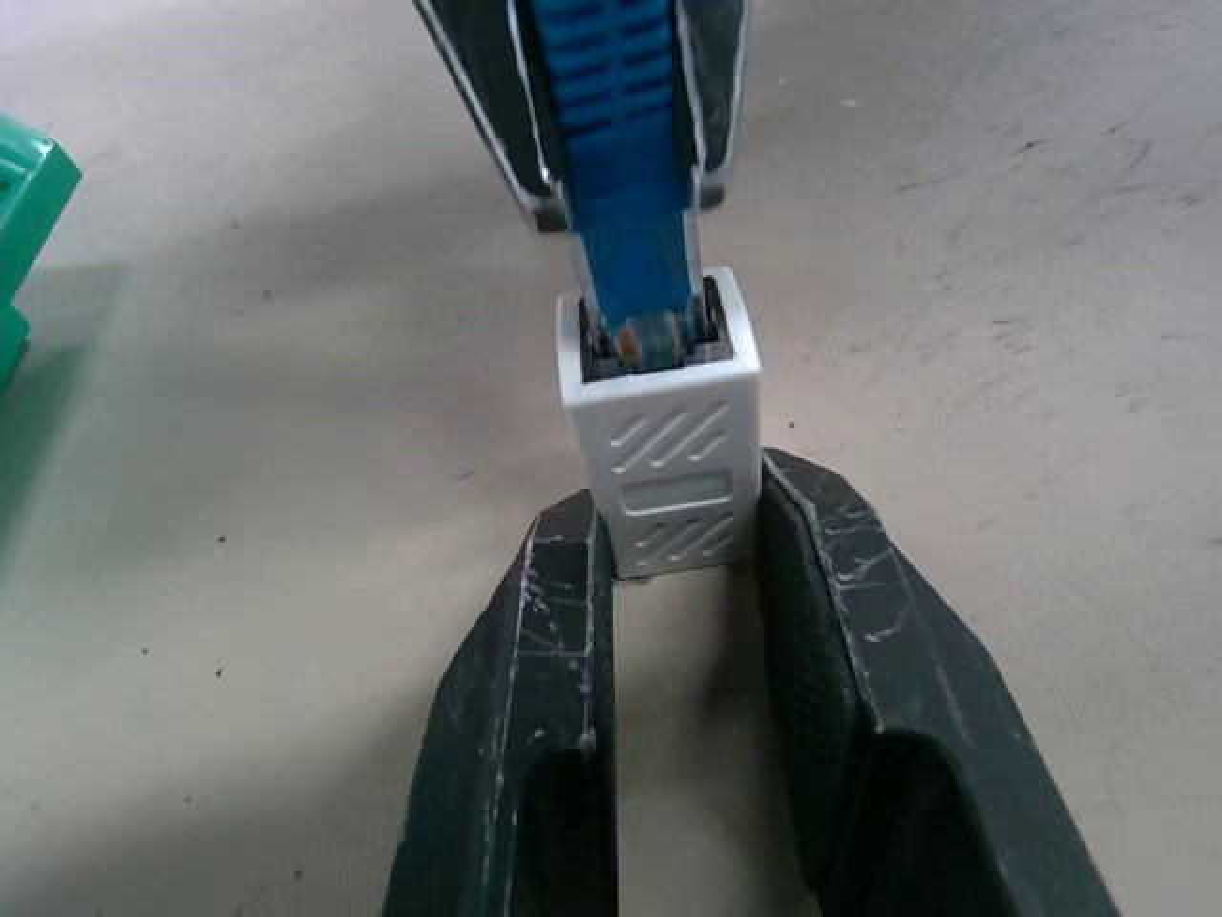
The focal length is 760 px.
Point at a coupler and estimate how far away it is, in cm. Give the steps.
Position in the image: (657, 430)
Edge pixels: (576, 440), (758, 408)
Apparent span = √((758 − 576)² + (440 − 408)²) = 185 px
Real span ≈ 2.0 cm
Distance from the camera = focal length × real span / apparent span = 760 × 2.0 / 185 = 8.2 cm
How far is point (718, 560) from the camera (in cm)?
9.6
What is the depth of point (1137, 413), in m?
0.102
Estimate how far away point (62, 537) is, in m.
0.118
